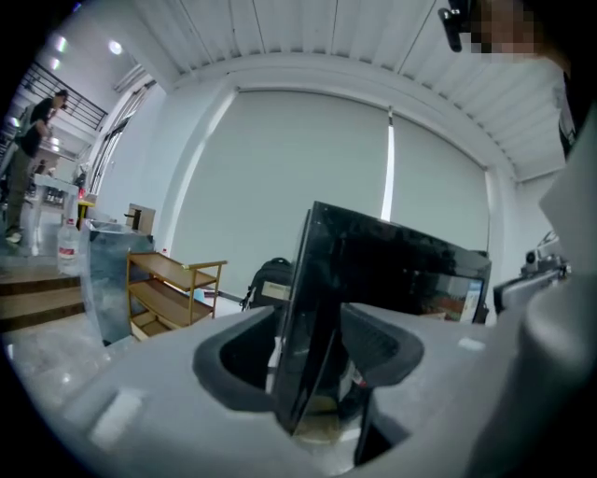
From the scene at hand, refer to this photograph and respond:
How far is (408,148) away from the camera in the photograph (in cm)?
106.0

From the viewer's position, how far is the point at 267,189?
104.6 centimetres

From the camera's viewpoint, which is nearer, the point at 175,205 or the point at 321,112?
the point at 175,205

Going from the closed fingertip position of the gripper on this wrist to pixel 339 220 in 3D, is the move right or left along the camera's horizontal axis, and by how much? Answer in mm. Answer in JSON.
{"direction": "right", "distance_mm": 23}

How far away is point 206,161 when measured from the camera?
1.055 meters

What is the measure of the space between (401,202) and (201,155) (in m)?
1.863

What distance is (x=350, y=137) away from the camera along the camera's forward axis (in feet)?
3.500

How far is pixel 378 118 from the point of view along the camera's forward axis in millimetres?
1078

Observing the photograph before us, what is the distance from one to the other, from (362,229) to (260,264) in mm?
1000

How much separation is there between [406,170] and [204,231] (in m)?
1.842

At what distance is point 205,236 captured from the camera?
1023 mm

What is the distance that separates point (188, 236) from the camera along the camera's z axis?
1017mm

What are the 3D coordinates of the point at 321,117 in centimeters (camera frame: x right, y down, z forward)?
(15.6, -112.7, 107.8)

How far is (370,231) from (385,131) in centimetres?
158.2

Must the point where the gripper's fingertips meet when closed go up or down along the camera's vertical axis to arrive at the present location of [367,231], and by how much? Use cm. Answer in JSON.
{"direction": "up", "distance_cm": 5.9}

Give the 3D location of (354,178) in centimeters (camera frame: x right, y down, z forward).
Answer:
(39.7, -47.2, 105.2)

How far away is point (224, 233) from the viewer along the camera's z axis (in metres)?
1.027

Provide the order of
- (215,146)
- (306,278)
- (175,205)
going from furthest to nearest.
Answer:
1. (215,146)
2. (175,205)
3. (306,278)

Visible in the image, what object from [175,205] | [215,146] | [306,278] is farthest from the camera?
[215,146]

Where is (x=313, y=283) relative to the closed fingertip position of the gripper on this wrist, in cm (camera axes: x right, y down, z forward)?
(0.0, -1.3, 0.8)

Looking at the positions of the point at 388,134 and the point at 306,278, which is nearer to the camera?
the point at 306,278

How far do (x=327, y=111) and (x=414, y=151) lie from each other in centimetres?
94.3

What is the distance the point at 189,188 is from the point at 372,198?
1601 mm

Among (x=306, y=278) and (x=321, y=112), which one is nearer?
(x=306, y=278)

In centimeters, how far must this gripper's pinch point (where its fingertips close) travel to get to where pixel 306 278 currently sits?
2.1

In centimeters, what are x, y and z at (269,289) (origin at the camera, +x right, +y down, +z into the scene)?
(-21.3, 31.7, 80.3)

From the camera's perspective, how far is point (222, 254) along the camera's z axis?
1.021 m
